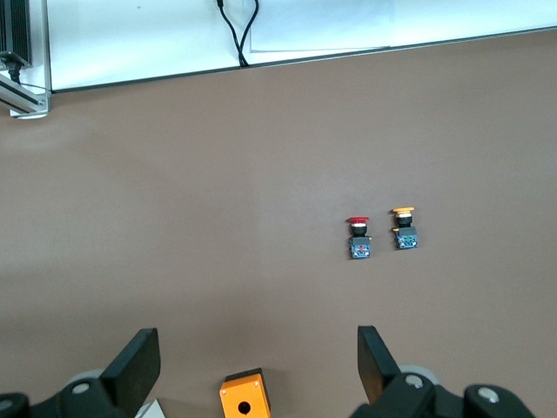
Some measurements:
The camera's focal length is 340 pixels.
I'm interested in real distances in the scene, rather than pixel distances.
<question>What's the length of the vector from point (x=73, y=57) to point (x=292, y=313)?</question>
<answer>Roughly 699mm.</answer>
<question>Camera distance of point (x=288, y=320)?</question>
<answer>Roughly 648mm.</answer>
<question>I'd like the distance from the camera to point (x=292, y=313).</question>
<answer>Roughly 649mm.</answer>
<question>What is the distance between point (x=36, y=72) and point (x=36, y=46), measured point to point?</question>
<answer>Roughly 57mm.</answer>
<question>How long would a straight line from point (x=375, y=165) to point (x=423, y=42) be?</question>
<answer>Roughly 278mm.</answer>
